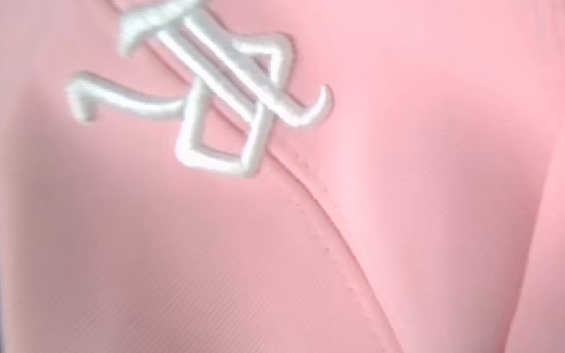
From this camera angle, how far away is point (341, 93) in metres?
0.106

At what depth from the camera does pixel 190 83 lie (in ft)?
0.402

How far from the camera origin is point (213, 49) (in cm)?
11.9

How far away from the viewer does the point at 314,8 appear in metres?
0.108

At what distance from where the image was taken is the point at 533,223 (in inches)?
3.66

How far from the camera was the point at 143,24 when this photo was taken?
0.129 metres

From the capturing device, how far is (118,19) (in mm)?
134

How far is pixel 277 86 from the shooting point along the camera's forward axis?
0.369 ft

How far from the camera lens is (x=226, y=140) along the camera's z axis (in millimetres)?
119
